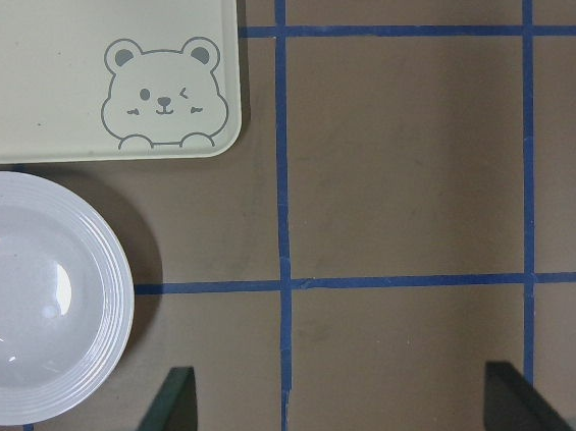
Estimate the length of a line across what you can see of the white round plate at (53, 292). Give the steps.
Physical span ~ 20.9 cm
Edges: (53, 182), (53, 416)
Span in pixels = 416 - 182 = 234 px
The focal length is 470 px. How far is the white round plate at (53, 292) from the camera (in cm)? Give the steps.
Distance from the camera = focal length * physical span / span in pixels = 470 * 20.9 / 234 = 42.0 cm
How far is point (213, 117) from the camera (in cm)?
44.2
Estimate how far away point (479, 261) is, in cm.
46.2
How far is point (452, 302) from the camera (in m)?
0.46
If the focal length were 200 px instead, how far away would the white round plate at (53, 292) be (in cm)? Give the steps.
Distance from the camera = focal length * physical span / span in pixels = 200 * 20.9 / 234 = 17.9 cm
